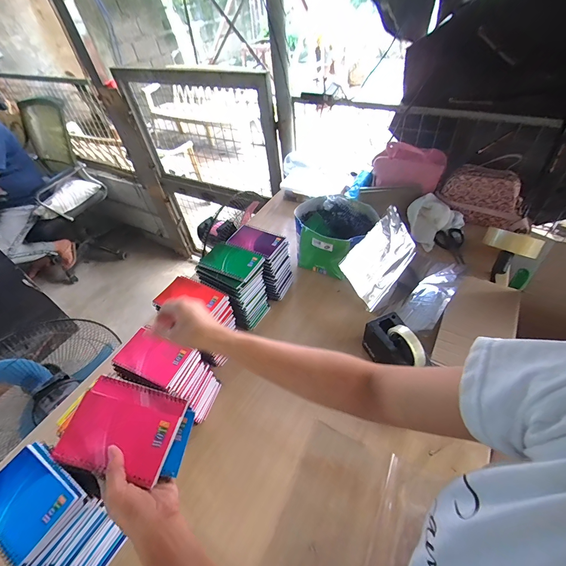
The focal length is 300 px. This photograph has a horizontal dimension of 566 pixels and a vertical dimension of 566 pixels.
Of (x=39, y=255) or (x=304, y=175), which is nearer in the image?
(x=304, y=175)

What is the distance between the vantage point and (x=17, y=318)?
1.78 metres

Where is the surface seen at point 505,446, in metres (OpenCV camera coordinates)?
(0.177, 0.130, 0.237)

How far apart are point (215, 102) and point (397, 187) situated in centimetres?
93.9

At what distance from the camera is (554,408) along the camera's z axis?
0.20m

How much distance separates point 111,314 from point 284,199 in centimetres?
192.5

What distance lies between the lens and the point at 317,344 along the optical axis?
30.01 inches

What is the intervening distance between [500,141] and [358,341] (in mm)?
1038

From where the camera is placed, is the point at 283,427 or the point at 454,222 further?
the point at 454,222

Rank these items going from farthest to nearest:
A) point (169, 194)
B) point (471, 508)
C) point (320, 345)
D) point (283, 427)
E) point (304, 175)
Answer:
point (169, 194) → point (304, 175) → point (320, 345) → point (283, 427) → point (471, 508)

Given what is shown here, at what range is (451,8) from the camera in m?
0.76

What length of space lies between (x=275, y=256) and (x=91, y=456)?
1.734ft

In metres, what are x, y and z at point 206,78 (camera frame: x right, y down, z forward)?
(-0.338, -0.901, 1.308)

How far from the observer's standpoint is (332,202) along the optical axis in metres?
0.94

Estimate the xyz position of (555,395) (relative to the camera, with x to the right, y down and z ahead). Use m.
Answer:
(0.182, 0.075, 0.198)

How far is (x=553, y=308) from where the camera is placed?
779 millimetres

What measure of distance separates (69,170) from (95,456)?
262.1 centimetres

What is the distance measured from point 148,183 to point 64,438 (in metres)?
2.12

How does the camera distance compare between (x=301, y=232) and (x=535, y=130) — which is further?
(x=535, y=130)

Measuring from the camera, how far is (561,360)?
0.21m

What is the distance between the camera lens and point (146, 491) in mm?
347

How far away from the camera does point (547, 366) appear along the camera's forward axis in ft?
0.70

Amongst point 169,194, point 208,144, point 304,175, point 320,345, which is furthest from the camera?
point 169,194
